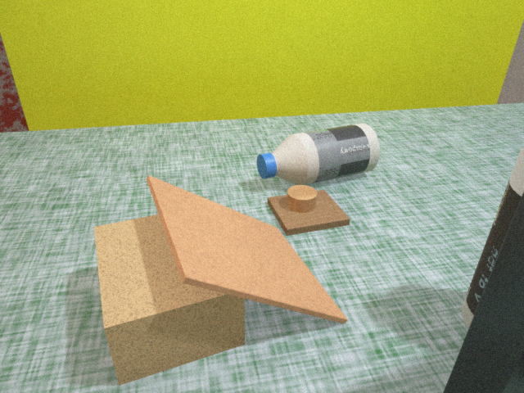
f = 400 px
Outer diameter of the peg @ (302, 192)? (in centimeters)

3.3 centimetres

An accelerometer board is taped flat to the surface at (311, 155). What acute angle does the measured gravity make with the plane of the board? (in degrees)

31 degrees

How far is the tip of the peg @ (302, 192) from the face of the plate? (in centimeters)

1.7 centimetres

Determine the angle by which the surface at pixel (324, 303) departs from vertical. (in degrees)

55 degrees

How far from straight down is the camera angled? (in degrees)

59 degrees

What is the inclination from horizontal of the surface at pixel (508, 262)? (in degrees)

90 degrees

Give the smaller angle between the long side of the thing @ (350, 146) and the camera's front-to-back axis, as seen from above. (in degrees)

65 degrees

